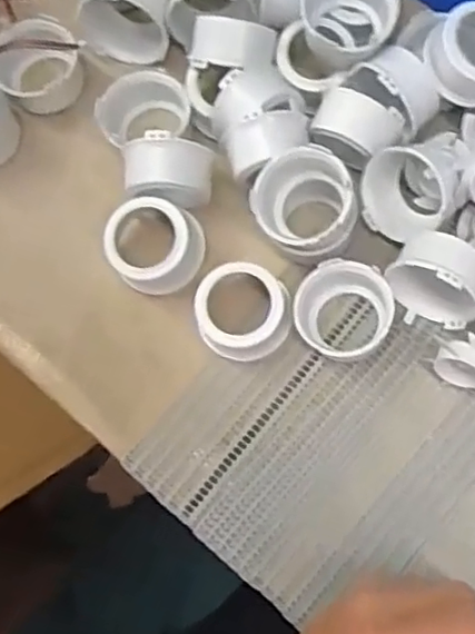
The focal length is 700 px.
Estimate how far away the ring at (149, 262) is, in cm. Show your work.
Endpoints: (102, 247), (206, 247)
True size ≈ 6.0 cm
Size in pixels = 206 − 102 = 104 px
Distance from the camera = focal length × true size ÷ size in pixels = 700 × 6.0 ÷ 104 = 40.4 cm
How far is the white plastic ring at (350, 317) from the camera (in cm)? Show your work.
Endpoints: (342, 259), (342, 363)
True size ≈ 5.8 cm
Size in pixels = 363 − 259 = 104 px
Distance from the camera = focal length × true size ÷ size in pixels = 700 × 5.8 ÷ 104 = 39.0 cm
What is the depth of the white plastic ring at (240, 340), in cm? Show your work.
Endpoints: (241, 261), (241, 363)
True size ≈ 5.7 cm
Size in pixels = 363 − 261 = 102 px
Distance from the camera = focal length × true size ÷ size in pixels = 700 × 5.7 ÷ 102 = 39.1 cm
